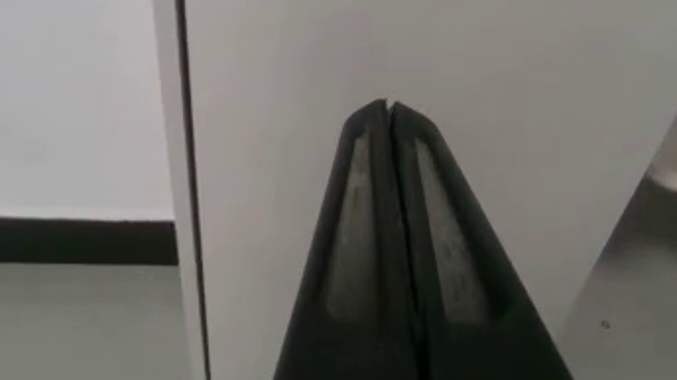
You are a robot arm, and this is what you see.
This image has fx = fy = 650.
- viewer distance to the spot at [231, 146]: 262 millimetres.
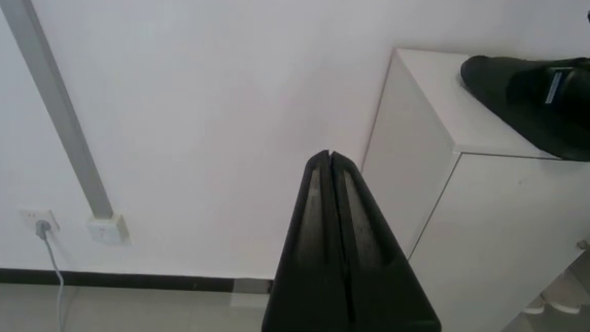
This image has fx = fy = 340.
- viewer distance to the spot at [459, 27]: 489 millimetres.
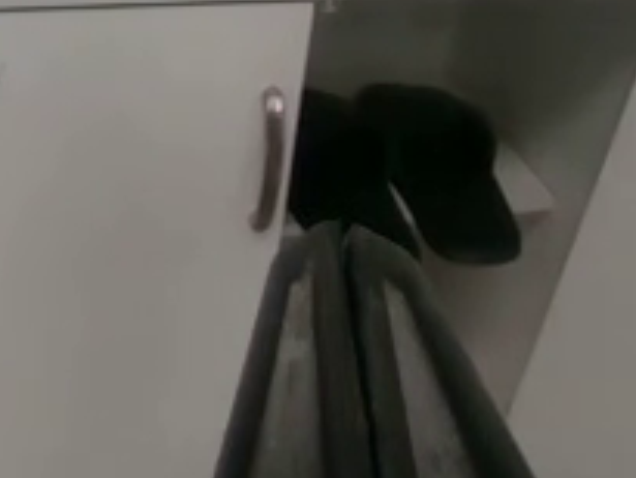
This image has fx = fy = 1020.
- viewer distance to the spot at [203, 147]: 484 millimetres.
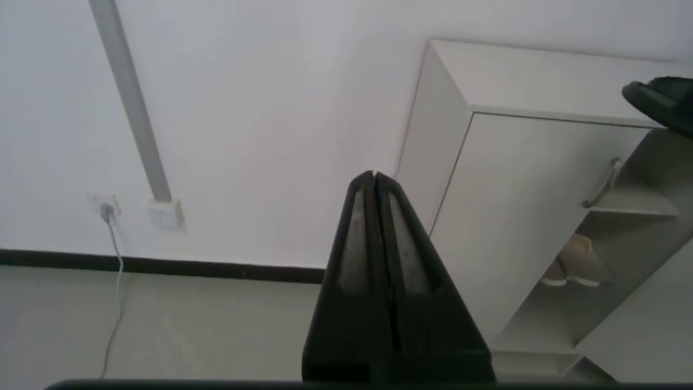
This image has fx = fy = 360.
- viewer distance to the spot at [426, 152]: 553 millimetres.
